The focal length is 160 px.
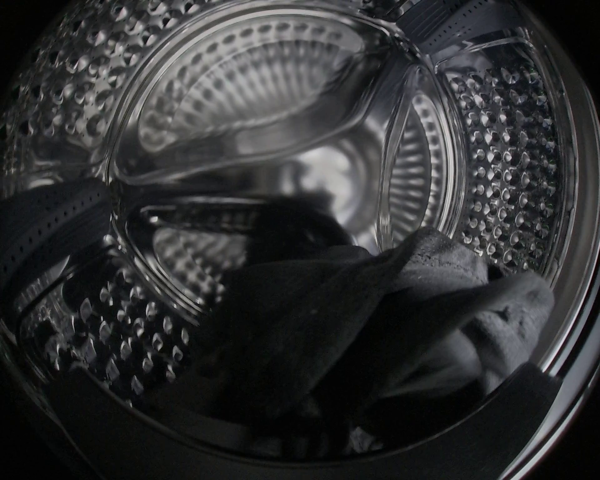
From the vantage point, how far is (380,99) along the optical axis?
119 mm

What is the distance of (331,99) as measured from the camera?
0.114 meters

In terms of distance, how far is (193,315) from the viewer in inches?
7.52

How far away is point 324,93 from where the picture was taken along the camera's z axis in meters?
0.113

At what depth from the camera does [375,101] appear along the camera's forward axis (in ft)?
0.388

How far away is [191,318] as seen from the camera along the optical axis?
0.186 meters

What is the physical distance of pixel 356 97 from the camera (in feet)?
0.378
